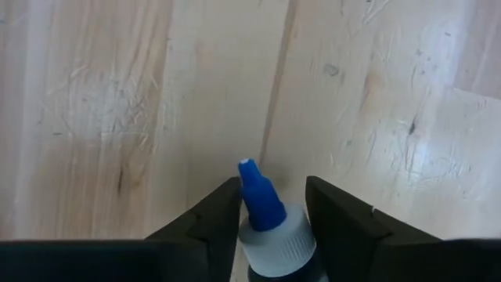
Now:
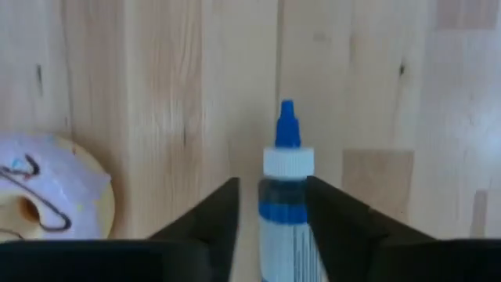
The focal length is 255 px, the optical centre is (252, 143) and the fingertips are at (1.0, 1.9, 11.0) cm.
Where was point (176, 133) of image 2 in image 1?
[106, 174]
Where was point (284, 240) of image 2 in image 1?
out of view
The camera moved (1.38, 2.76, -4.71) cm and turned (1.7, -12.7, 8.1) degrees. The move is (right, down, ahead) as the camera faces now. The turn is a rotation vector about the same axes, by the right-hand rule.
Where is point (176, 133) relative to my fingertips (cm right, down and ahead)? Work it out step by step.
In image 1: (106, 174)
Lens distortion: small
Without the rotation = (106, 174) rotated by (-1.7, 12.7, -8.1) degrees = (179, 193)
Disparity in y = 193 − 133 = 60 px
Pixels from centre = 193 − 143 = 50 px
Depth = (focal length × move down − pixels from centre × move ahead) ÷ disparity = (255 × 2.76 − 50 × (-4.71)) ÷ 60 = (703.8 − (-235.5)) ÷ 60 = 939.3 ÷ 60 = 15.7 cm
Right of the camera = (x − centre x) × depth ÷ focal length = (176 − 252) × 15.7 ÷ 255 = -4.7 cm
Down from the camera = (y − centre y) × depth ÷ focal length = (133 − 143) × 15.7 ÷ 255 = -0.6 cm
From the fingertips = (right, down, depth) − fingertips = (-4.7, -0.6, 15.7) − (1.0, 1.9, 11.0) = (-5.7, -2.5, 4.7) cm
Between the fingers? no
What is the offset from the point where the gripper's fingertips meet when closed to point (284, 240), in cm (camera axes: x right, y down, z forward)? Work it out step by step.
In image 1: out of view, so can't triangulate
Depth ≈ 12.2 cm
Right of the camera = (x − centre x) × depth ÷ focal length = (284 − 252) × 12.2 ÷ 255 = 1.5 cm
Down from the camera = (y − centre y) × depth ÷ focal length = (240 − 143) × 12.2 ÷ 255 = 4.6 cm
From the fingertips = (right, down, depth) − fingertips = (1.5, 4.6, 12.2) − (1.0, 1.9, 11.0) = (0.5, 2.7, 1.2) cm
Between the fingers? no
